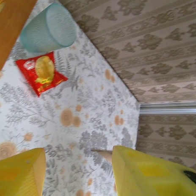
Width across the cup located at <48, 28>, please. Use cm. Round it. 7 centimeters
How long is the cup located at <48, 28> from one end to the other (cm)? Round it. 11 centimeters
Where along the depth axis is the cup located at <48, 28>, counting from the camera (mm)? 270 millimeters
